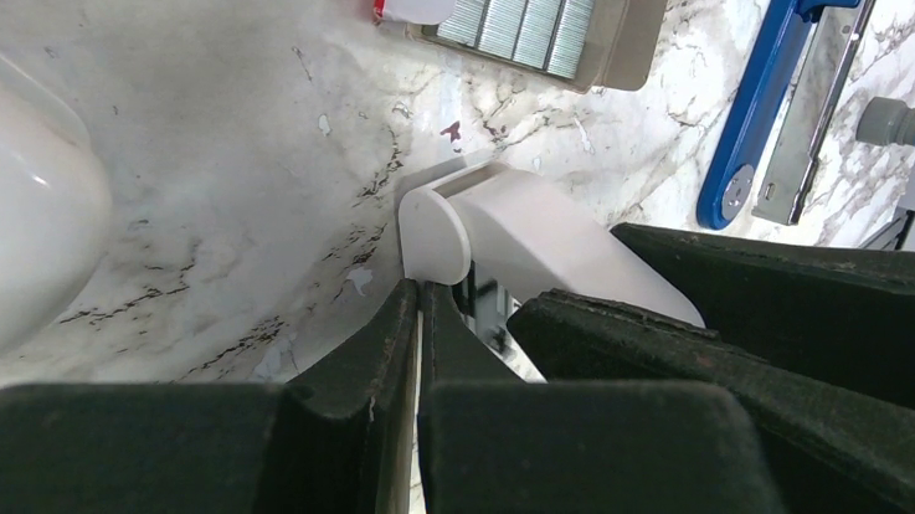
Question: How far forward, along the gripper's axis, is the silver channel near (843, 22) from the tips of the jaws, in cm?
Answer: The approach depth from the fingertips to the silver channel near (843, 22) is about 12.2 cm.

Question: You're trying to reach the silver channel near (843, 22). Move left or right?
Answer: To center on the silver channel near (843, 22), the arm must translate right.

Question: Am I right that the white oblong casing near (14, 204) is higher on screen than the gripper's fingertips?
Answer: Yes.

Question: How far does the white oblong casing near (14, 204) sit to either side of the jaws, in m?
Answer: Relative to the jaws, the side-to-side position of the white oblong casing near (14, 204) is 0.035 m to the left.

